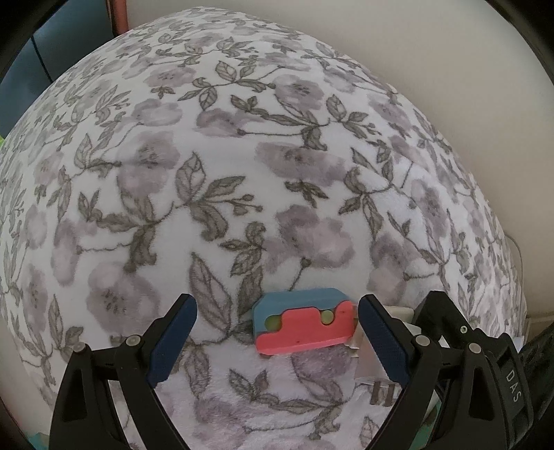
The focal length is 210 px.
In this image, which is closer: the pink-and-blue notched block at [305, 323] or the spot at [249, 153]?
The pink-and-blue notched block at [305, 323]
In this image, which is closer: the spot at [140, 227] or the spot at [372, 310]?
The spot at [372, 310]
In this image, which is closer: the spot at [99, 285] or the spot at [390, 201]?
The spot at [99, 285]
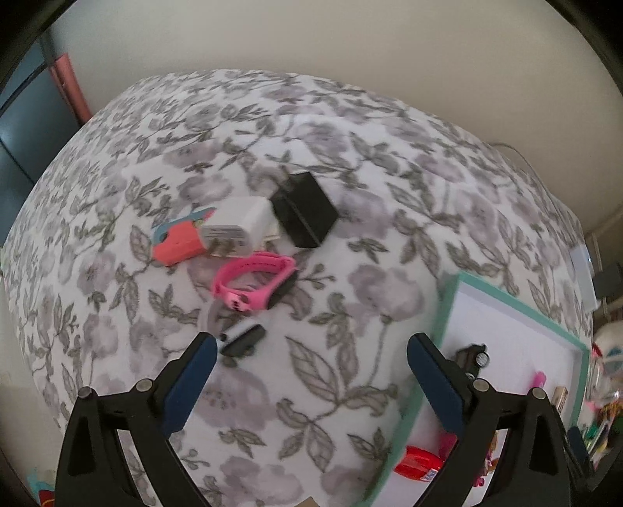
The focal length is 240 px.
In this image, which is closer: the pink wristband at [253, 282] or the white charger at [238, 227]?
The white charger
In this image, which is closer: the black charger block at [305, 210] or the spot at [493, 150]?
The black charger block at [305, 210]
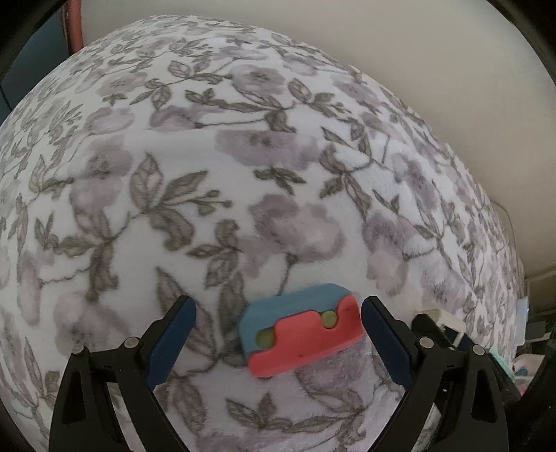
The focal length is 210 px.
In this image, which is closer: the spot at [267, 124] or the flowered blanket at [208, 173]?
The flowered blanket at [208, 173]
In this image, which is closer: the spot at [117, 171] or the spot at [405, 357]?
The spot at [405, 357]
